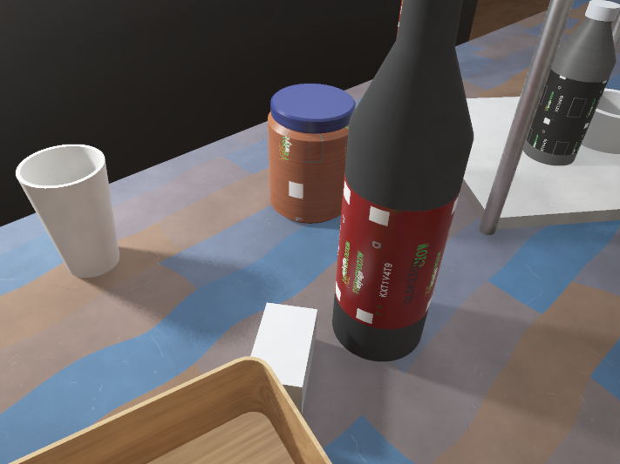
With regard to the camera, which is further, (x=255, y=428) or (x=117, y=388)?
(x=117, y=388)

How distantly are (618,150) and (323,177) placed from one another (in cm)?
40.6

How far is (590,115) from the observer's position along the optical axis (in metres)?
0.559

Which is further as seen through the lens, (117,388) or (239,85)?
(239,85)

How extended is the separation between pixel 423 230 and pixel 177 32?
794 mm

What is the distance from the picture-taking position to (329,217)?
51.6cm

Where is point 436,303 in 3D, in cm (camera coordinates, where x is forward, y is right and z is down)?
(44.1, 11.3, 6.4)

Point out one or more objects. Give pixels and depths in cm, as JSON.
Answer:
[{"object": "jar", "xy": [309, 151], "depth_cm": 46.1}, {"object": "cup", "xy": [73, 205], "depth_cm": 39.7}, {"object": "block", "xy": [288, 346], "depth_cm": 35.7}]

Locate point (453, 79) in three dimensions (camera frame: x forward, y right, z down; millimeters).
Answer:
(266, 77, -83)

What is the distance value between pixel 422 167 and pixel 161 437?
0.760 ft

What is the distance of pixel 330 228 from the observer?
1.701 feet

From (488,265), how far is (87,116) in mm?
741

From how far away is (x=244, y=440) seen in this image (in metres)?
0.338

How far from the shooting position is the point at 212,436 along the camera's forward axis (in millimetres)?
339

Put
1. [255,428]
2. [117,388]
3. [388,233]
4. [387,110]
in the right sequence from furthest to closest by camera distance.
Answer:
[117,388]
[255,428]
[388,233]
[387,110]

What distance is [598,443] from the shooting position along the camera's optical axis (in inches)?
13.56

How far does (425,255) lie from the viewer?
0.324 m

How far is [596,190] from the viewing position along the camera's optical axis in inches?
21.99
